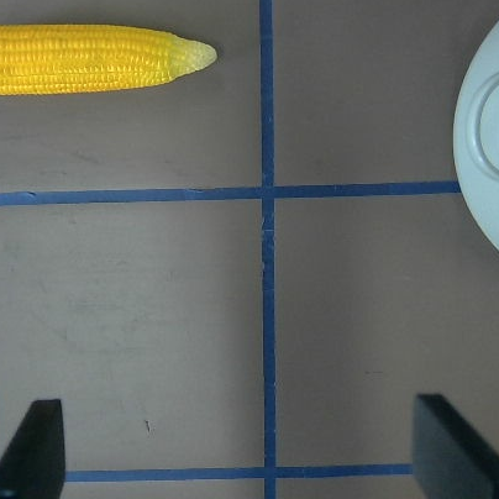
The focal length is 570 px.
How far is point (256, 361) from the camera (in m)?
0.47
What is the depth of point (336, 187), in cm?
45.9
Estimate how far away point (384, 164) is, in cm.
45.6
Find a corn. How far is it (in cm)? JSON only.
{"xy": [8, 59], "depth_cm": 40.7}
